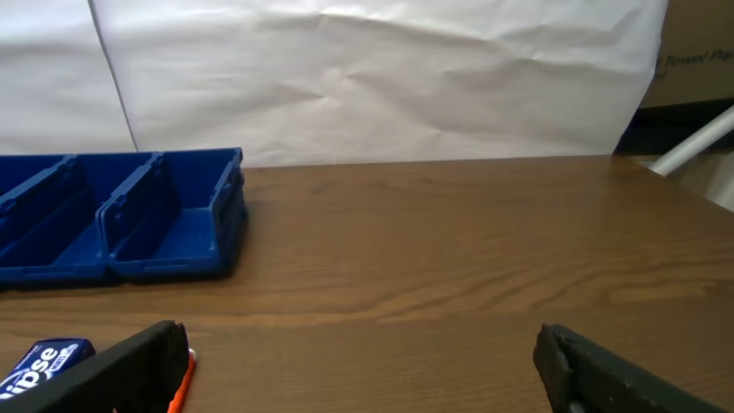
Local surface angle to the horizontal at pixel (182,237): 1°
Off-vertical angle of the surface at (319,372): 90°
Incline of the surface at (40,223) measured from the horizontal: 90°
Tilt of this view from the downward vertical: 61°
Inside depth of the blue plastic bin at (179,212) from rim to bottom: 0.08 m
